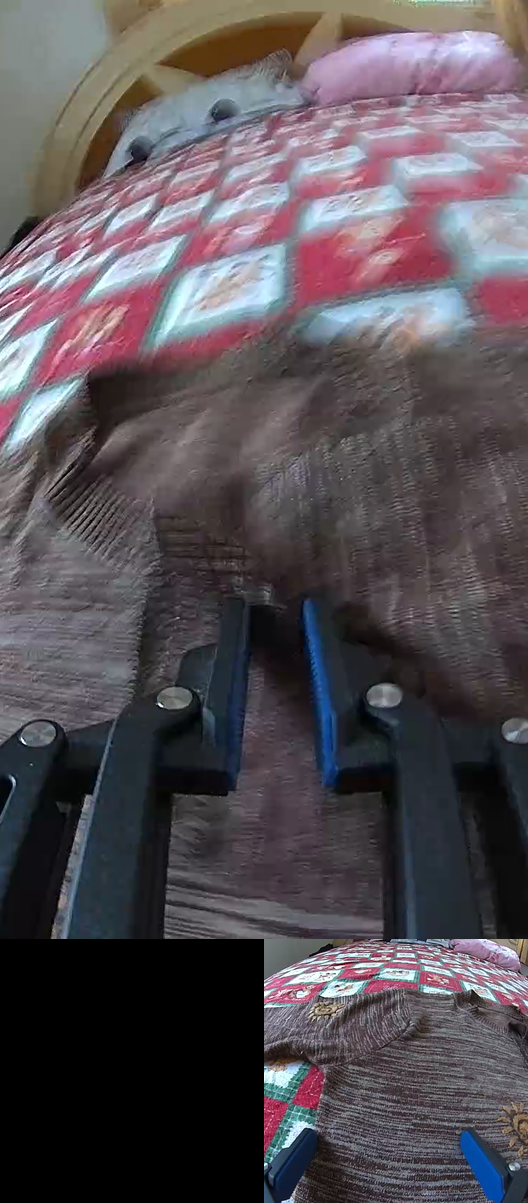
what is distance of the crumpled pink pillow located at [485, 950] to the camera
Round it. ~92 centimetres
what is distance of the sweater located at [407, 1109] to the camera
Round it. ~12 centimetres
what is distance of the point at [466, 1174] to the camera
Round it. ~9 centimetres
what is distance of the point at [494, 1167] to the camera
Round it. ~6 centimetres
what is distance of the point at [327, 1048] to the camera
Round it. ~15 centimetres
what is distance of the point at [397, 1154] to the camera
Round it. ~10 centimetres
distance camera the point at [416, 1186]
Round it. ~8 centimetres
